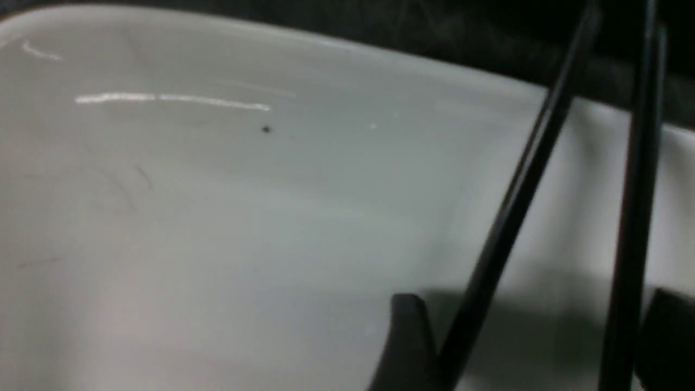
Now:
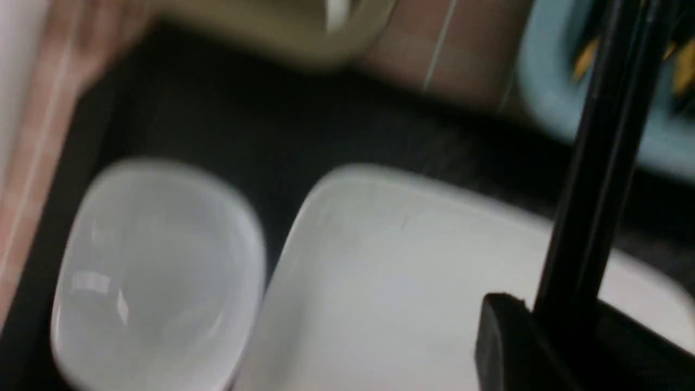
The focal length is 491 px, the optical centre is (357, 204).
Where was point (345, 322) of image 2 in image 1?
[151, 351]
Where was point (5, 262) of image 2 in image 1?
out of view
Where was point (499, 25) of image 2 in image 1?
out of view
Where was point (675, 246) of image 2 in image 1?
out of view
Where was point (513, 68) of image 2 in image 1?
out of view
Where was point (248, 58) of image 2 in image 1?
out of view
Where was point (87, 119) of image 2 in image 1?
out of view
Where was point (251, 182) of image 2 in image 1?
out of view
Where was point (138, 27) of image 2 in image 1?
out of view
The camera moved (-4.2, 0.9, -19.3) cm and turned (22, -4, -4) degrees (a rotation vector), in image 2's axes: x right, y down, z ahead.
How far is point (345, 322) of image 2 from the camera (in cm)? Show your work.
In image 1: (151, 351)
Lens distortion: small
Corrected for the turn = (151, 351) rotated by (-22, 4, 4) degrees = (133, 569)
Disparity in y = 569 - 322 = 247 px
Pixels from centre = 569 - 204 = 365 px
Depth = (focal length * move down - pixels from centre * move ahead) / disparity = (491 * 0.9 - 365 * (-19.3)) / 247 = (441.9 - (-7044.5)) / 247 = 7486.4 / 247 = 30.3 cm
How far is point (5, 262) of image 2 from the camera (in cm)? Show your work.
In image 1: out of view, so can't triangulate
Estimated depth ~ 33.7 cm
